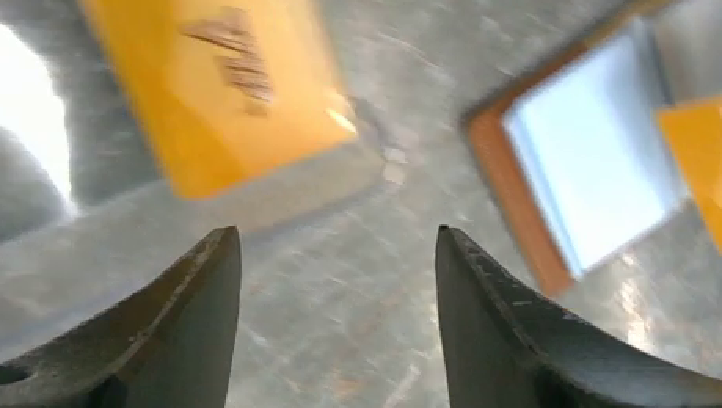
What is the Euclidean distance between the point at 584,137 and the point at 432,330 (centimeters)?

10.5 cm or so.

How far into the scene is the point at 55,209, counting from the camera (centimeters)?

Maybe 22.7 cm.

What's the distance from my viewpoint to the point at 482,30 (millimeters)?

Looks like 250 mm.

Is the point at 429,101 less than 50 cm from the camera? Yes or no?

yes

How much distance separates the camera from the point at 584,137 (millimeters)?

Roughly 274 mm from the viewpoint.

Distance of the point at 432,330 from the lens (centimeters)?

30.4 cm, roughly.

